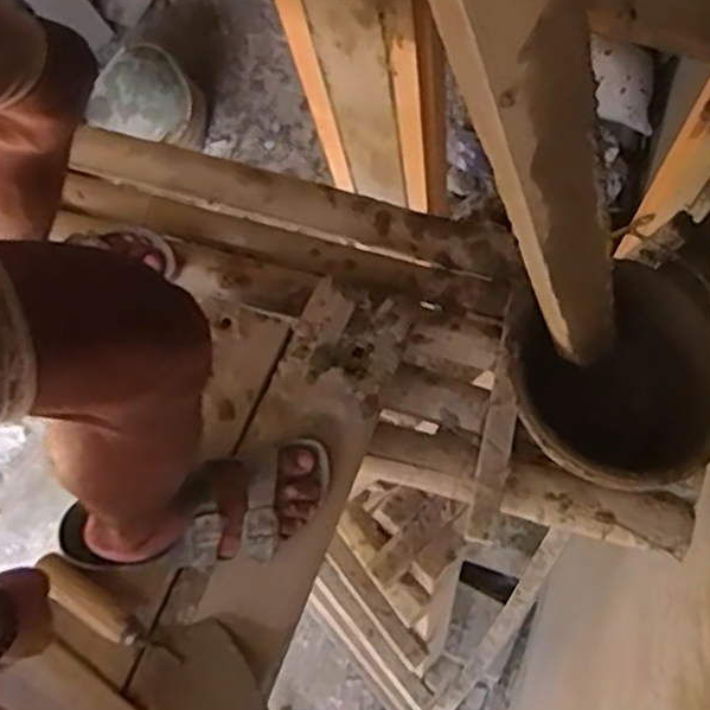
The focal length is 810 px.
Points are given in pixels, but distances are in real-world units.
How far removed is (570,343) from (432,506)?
372 millimetres

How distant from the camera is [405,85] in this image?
46.95 inches

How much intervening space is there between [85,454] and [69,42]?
0.367m

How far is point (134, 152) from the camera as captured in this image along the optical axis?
115.6 centimetres

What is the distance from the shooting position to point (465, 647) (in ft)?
8.817

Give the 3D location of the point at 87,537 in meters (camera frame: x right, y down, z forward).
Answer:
(-0.262, 0.177, 0.895)

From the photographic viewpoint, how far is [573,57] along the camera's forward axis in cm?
36.2

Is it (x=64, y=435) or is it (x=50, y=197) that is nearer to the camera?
(x=64, y=435)

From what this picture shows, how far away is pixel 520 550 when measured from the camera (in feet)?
9.041

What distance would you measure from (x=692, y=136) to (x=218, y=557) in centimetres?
81.3

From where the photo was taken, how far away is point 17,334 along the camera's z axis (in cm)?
46.3

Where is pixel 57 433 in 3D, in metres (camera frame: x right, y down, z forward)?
(-0.194, 0.048, 0.587)

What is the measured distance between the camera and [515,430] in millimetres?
978

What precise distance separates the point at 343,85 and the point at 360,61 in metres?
0.093

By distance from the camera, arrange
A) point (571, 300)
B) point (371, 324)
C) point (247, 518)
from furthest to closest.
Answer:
point (371, 324) → point (247, 518) → point (571, 300)

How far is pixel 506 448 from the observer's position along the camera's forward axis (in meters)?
0.972

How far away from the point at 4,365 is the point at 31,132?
0.335 meters

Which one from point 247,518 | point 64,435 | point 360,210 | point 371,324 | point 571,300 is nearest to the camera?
point 64,435

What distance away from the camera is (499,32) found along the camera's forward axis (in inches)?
12.47

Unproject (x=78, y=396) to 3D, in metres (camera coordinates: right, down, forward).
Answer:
(-0.155, 0.021, 0.501)

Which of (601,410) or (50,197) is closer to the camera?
(50,197)

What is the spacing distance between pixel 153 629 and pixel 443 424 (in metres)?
0.380

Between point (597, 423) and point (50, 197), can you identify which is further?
point (597, 423)
